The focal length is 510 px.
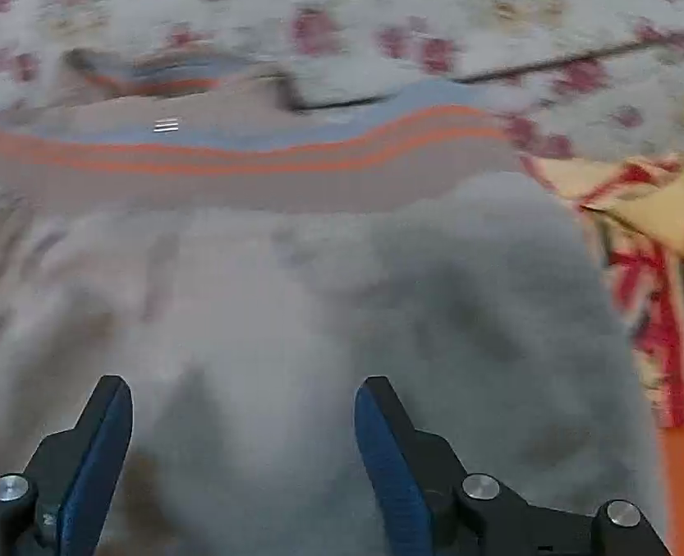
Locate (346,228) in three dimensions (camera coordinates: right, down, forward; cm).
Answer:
(0.2, -1.7, 17.7)

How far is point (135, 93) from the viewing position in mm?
247

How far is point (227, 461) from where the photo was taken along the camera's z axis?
120mm

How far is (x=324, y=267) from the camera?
0.165 meters

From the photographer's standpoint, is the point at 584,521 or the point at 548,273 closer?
the point at 584,521

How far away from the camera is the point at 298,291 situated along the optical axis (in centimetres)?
15.8

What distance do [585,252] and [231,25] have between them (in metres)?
0.211

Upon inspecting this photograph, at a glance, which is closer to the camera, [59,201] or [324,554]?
[324,554]

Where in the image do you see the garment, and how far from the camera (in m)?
[149,319], 0.153 m

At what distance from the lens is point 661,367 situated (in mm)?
182

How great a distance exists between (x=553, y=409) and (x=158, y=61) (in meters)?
0.254

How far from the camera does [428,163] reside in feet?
0.640

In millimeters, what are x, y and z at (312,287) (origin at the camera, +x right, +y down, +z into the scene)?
(-9, 3, 160)

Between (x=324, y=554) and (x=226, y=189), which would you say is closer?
(x=324, y=554)

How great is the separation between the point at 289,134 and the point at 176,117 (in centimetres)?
5.8

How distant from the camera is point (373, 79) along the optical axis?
255 mm

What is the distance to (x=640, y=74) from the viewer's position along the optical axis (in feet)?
0.771

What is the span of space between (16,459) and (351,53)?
23.9 centimetres
